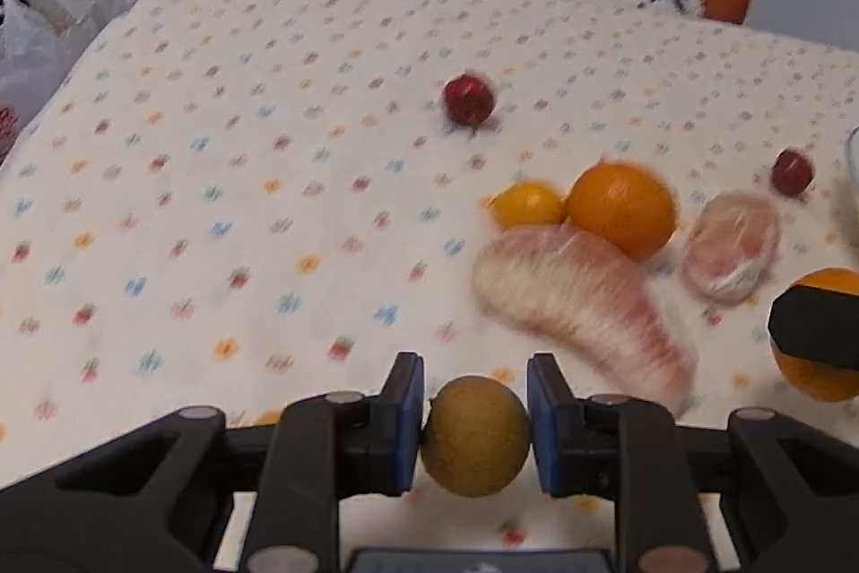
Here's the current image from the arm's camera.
To be at the small brown-green round fruit at column 475, row 435, must the large orange at column 620, row 204 go farther from the camera or closer to it? closer
Which way along the image's horizontal axis does the large orange at column 620, row 204 need to go to meet the small brown-green round fruit at column 475, row 435? Reply with left or right. left
To land on the large orange at column 620, row 204, should the small brown-green round fruit at column 475, row 435 move up or down on screen? up
